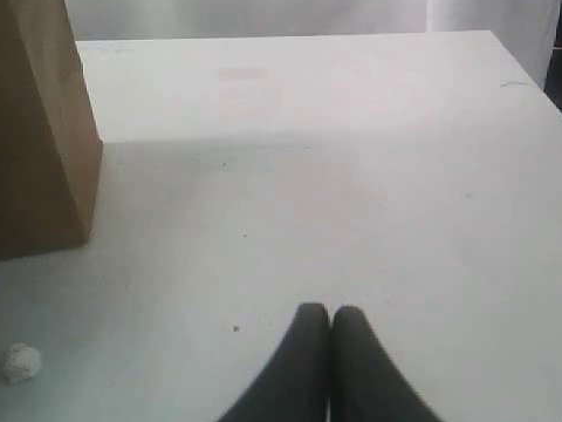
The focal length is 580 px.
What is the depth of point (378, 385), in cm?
8.5
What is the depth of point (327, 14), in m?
0.789
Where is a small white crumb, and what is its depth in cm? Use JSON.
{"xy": [21, 363], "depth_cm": 30.9}
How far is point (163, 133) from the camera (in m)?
0.526
